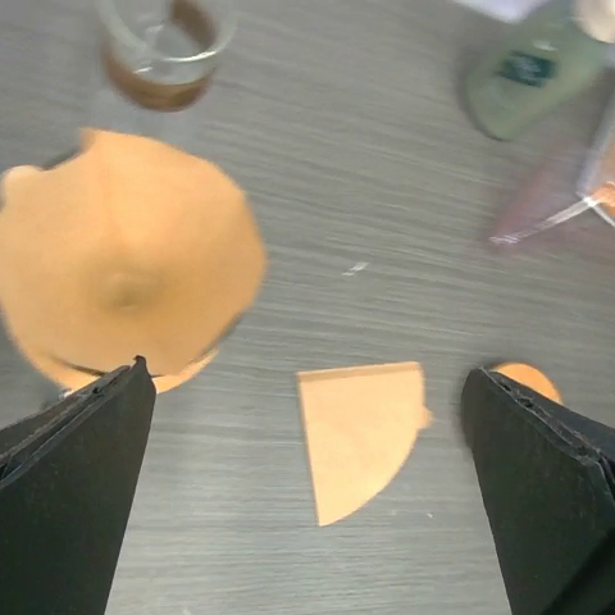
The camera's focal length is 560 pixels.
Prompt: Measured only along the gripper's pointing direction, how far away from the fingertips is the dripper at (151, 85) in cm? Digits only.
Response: 23.6

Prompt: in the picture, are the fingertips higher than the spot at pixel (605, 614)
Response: yes

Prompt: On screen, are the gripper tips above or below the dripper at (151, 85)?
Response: below

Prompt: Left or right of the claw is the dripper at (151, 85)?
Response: left

